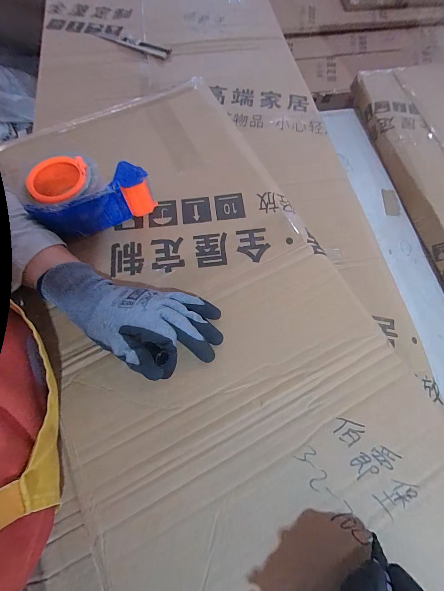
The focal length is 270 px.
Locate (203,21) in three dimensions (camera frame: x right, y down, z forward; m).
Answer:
(-0.042, -0.637, 0.619)

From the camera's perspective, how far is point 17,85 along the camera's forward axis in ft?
5.673

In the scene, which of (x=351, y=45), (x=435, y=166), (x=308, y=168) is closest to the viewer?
(x=308, y=168)

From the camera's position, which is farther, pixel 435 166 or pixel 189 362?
pixel 435 166

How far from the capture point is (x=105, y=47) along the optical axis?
2.034 ft

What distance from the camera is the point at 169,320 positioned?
0.288 meters

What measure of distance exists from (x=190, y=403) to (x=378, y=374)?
0.220 m

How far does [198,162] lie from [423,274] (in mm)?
599

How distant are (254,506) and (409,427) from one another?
187 mm

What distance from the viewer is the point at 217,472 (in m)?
0.277

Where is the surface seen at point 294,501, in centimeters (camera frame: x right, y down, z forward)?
(7.3, 20.9, 27.0)

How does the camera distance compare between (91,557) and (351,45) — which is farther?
(351,45)

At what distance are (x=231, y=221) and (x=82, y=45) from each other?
63.2 cm

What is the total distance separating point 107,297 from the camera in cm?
28.1

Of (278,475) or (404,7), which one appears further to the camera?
(404,7)

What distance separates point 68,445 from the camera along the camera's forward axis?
29.1 cm

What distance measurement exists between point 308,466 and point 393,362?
0.514ft

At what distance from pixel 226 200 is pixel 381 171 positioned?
2.142 ft

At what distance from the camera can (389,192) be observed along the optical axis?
29.84 inches

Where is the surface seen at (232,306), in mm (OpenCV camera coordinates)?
(14, 14, 337)

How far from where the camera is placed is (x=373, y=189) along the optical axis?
766 millimetres

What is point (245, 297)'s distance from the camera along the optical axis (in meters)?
0.339

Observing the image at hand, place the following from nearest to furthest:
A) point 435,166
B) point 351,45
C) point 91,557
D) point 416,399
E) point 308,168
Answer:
point 91,557
point 416,399
point 308,168
point 435,166
point 351,45
